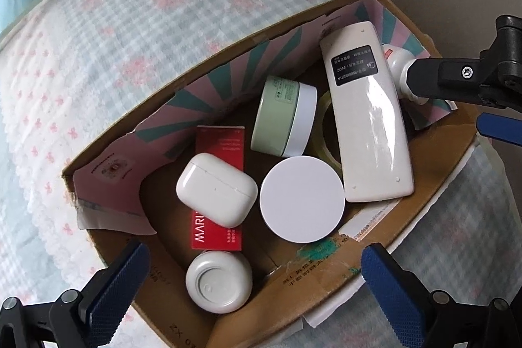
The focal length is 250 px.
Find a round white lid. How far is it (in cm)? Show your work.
Location: (302, 200)
Endpoints: (293, 157), (310, 242)
Size in pixels = sqrt((310 - 293)^2 + (242 - 157)^2) = 87 px
Actual size ≈ 6.7 cm
Depth = focal length * actual size / size in pixels = 250 * 6.7 / 87 = 19.3 cm
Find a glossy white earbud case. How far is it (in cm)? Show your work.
Location: (216, 195)
Endpoints: (183, 170), (250, 210)
Size in pixels = sqrt((250 - 183)^2 + (210 - 170)^2) = 78 px
Actual size ≈ 5.7 cm
Depth = focal length * actual size / size in pixels = 250 * 5.7 / 78 = 18.3 cm
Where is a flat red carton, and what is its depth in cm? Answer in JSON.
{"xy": [220, 233], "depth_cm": 19.3}
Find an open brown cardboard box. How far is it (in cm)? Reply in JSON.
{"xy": [342, 290], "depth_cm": 14.5}
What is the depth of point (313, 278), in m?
0.160
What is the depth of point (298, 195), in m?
0.188
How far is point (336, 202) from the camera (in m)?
0.189
